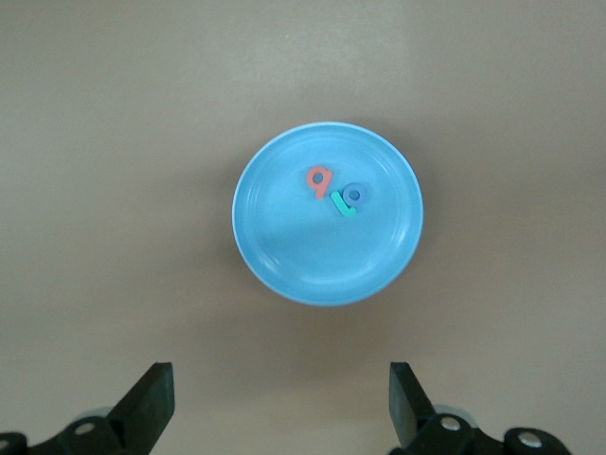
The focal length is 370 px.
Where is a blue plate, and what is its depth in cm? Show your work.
Pixel: (327, 248)
Endpoints: (232, 214), (422, 214)
Span in the image = 422 − 232 = 190 px
Physical span ≈ 19.8 cm
Distance = focal length × physical span / span in the image = 370 × 19.8 / 190 = 38.6 cm
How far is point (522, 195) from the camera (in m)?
0.40
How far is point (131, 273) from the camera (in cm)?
42.2
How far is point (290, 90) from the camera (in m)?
0.36
